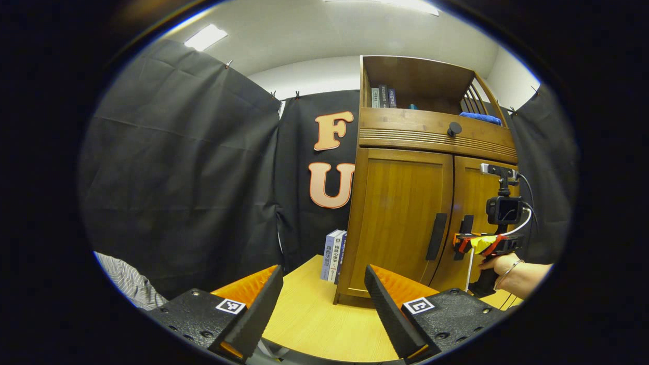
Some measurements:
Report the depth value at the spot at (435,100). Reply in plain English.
The photo places the spot at (435,100) at a depth of 70.0 cm.

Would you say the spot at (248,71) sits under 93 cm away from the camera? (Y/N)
N

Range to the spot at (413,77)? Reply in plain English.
The spot at (413,77) sits 59.3 cm from the camera.

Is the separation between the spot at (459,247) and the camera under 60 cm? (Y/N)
Y

